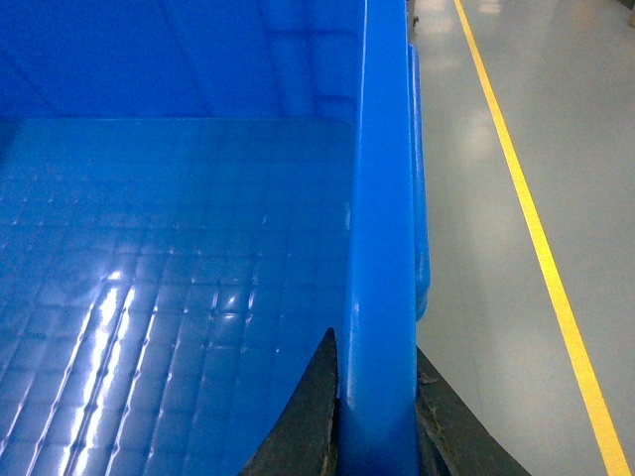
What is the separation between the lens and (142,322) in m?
0.255

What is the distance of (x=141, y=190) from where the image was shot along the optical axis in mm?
303

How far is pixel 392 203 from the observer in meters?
0.096

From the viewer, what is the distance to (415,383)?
0.076 metres

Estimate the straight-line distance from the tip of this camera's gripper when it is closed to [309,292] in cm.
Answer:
16.1

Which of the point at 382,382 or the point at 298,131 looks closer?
the point at 382,382

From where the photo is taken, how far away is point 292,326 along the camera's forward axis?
249 millimetres

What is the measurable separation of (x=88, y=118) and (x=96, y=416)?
0.807 feet

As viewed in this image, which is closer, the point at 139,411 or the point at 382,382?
the point at 382,382

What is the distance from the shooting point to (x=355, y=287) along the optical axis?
0.284 feet

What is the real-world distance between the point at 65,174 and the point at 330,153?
212 millimetres

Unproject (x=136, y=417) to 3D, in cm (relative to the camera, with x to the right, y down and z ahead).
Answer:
(-10.7, 9.9, 22.7)

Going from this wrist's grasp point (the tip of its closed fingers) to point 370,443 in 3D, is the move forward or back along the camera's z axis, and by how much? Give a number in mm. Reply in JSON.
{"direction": "back", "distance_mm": 26}

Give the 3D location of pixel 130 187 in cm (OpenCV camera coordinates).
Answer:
(-14.9, -4.5, 30.6)

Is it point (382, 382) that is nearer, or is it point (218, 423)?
point (382, 382)

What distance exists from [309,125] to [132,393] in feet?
0.731

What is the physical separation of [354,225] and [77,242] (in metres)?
0.269

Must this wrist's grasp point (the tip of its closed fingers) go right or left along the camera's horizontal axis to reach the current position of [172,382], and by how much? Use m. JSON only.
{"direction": "left", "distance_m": 0.099}

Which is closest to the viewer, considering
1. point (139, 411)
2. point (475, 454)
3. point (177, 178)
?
point (475, 454)

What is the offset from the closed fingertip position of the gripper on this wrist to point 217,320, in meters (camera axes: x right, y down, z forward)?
(-0.076, 0.025, 0.151)

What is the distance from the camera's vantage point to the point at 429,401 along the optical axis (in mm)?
73

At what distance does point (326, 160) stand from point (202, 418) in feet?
0.635

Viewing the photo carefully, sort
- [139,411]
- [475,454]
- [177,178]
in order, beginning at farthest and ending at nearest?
[177,178] → [139,411] → [475,454]

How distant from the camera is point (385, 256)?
0.297 ft

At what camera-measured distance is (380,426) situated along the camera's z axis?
74 mm

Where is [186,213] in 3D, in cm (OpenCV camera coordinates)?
(-10.1, -2.4, 29.2)
